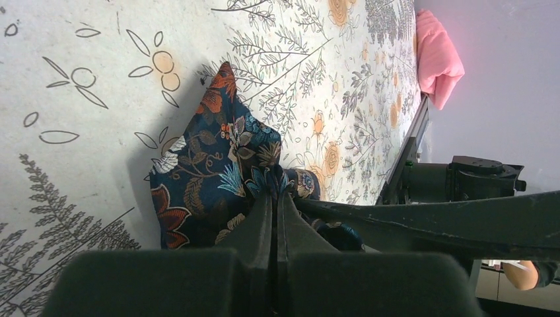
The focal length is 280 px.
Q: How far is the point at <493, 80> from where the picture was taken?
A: roughly 58.1 cm
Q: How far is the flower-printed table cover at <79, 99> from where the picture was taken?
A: roughly 9.2 cm
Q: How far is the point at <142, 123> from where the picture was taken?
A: roughly 10.9 cm
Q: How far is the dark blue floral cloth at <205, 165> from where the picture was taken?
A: roughly 12.2 cm
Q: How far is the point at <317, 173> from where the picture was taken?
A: roughly 22.8 cm
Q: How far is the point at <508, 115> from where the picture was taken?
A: roughly 60.0 cm
